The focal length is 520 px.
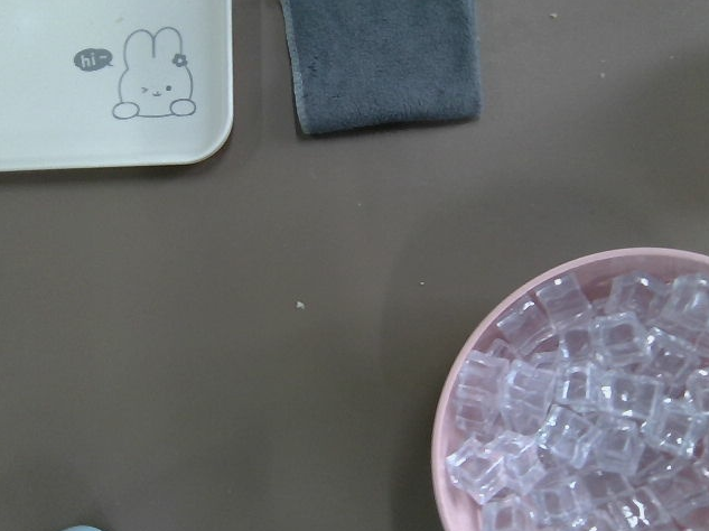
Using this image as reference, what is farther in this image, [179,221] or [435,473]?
[179,221]

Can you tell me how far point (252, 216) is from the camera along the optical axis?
0.359m

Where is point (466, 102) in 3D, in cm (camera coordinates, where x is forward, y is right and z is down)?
(33.8, 7.3, -10.7)

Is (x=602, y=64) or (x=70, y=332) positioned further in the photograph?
(x=70, y=332)

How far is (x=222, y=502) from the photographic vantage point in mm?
357

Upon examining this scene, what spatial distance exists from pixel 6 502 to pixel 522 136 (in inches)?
17.47

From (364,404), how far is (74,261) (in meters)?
0.228

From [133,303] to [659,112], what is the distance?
37.9cm

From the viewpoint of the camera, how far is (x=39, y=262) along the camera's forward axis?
0.370 m

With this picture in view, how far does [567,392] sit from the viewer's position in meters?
0.279

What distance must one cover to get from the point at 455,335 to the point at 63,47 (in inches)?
13.59

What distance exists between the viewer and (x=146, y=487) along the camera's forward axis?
36.1 cm

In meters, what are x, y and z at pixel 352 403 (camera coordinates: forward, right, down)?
(0.352, -0.001, 0.094)

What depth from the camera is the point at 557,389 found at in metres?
0.280

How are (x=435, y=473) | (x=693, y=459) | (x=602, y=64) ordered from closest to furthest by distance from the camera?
1. (x=435, y=473)
2. (x=693, y=459)
3. (x=602, y=64)

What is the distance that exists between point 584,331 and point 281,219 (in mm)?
203

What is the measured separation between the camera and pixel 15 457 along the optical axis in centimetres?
36.9

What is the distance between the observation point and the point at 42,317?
1.212 ft

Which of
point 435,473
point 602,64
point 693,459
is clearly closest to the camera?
point 435,473

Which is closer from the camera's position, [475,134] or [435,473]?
[435,473]

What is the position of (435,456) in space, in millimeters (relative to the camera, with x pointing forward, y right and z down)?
(252, 39, 93)

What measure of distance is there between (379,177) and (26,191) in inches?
9.98

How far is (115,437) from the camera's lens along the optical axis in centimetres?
36.4
